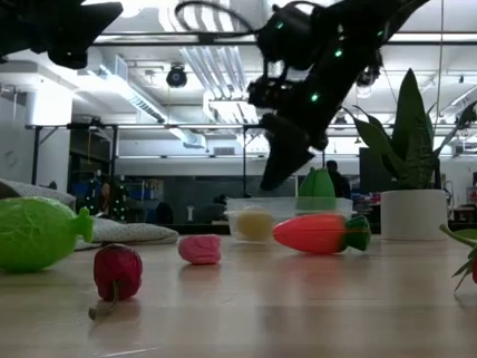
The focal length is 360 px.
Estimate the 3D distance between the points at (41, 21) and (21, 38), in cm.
4.2
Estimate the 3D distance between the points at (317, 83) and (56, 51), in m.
0.307
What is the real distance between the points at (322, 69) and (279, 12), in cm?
9.6
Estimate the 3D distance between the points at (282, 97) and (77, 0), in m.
0.234
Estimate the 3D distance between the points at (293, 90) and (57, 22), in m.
0.282
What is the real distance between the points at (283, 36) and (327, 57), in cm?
6.2
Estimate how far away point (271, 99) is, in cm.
44.9
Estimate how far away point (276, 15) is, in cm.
45.7
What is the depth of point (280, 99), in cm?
45.5
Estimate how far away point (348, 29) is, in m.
0.455
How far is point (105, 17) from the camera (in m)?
0.411
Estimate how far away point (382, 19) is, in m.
0.425
